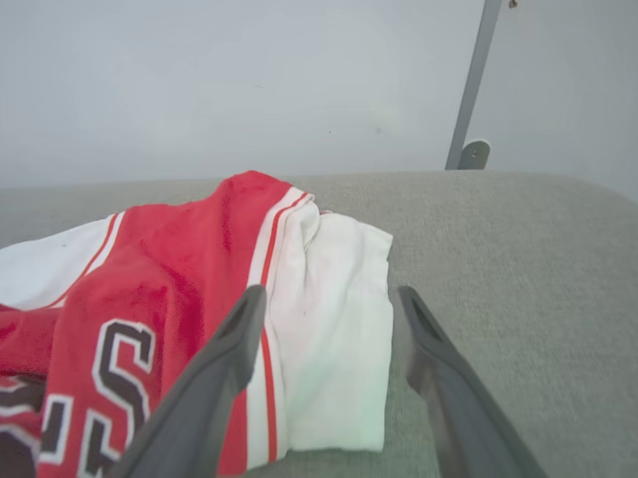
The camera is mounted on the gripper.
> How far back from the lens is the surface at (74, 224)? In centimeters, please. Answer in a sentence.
Along the camera's viewing axis, the surface at (74, 224) is 28.6 centimeters out.
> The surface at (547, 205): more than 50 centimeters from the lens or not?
no
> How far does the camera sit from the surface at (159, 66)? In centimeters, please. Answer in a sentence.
Looking through the camera, the surface at (159, 66) is about 40.1 centimeters away.
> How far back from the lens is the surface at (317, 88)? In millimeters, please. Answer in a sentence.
The z-distance from the camera to the surface at (317, 88) is 408 millimeters.
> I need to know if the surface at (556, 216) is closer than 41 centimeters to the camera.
yes
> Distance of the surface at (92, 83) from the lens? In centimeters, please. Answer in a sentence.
Along the camera's viewing axis, the surface at (92, 83) is 42.0 centimeters out.
